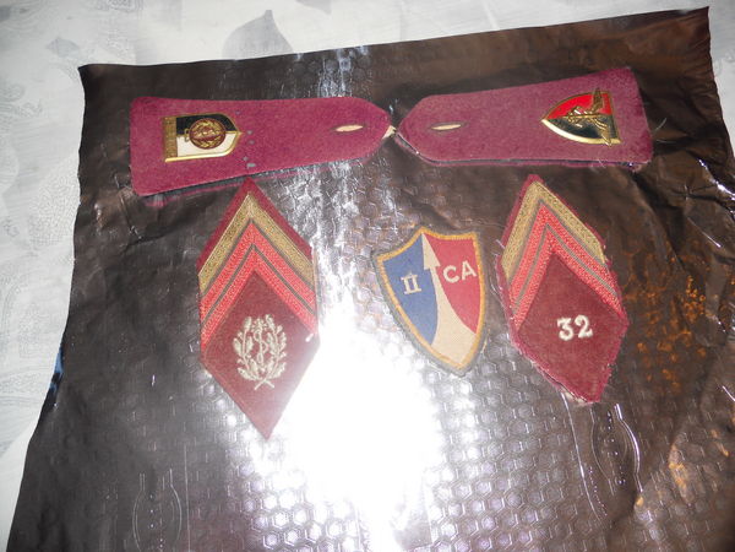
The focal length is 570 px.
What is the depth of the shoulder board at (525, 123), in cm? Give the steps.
Edge pixels: (399, 125), (649, 125)
Actual size ≈ 12.4 cm
Size in pixels = 649 − 399 = 250 px
Distance = focal length × actual size / size in pixels = 570 × 12.4 / 250 = 28.3 cm
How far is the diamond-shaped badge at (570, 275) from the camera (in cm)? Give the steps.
Edge pixels: (529, 175), (590, 402)
Actual size ≈ 10.9 cm
Size in pixels = √((590 − 529)² + (402 − 175)²) = 235 px
Distance = focal length × actual size / size in pixels = 570 × 10.9 / 235 = 26.4 cm
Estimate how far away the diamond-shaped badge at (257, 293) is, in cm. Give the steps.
Edge pixels: (252, 182), (264, 436)
Actual size ≈ 11.6 cm
Size in pixels = √((264 − 252)² + (436 − 182)²) = 254 px
Distance = focal length × actual size / size in pixels = 570 × 11.6 / 254 = 26.0 cm
